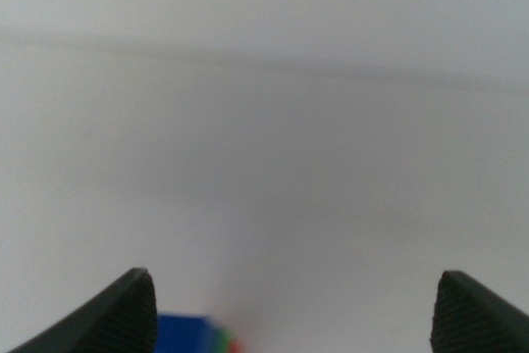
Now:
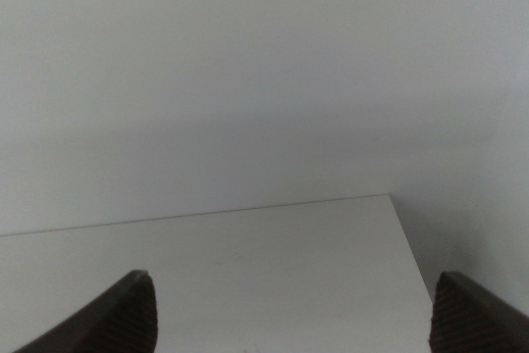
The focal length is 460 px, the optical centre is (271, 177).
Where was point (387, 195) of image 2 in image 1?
out of view
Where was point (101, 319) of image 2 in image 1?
on the gripper
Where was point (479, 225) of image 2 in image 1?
out of view
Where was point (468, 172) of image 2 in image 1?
out of view
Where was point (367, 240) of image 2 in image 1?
out of view
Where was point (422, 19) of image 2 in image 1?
out of view
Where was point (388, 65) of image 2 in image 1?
out of view
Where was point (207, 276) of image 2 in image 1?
[439, 188]
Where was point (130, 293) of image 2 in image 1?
on the gripper
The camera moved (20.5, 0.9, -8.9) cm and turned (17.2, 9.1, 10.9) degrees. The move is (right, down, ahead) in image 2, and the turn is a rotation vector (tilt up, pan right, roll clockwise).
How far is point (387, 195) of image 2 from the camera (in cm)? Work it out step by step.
Match in image 1: out of view, so can't triangulate
Depth by eye: about 71.2 cm
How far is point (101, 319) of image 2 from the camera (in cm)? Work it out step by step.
Match in image 1: it moves with the camera, so can't triangulate
Depth by eye: about 8.8 cm
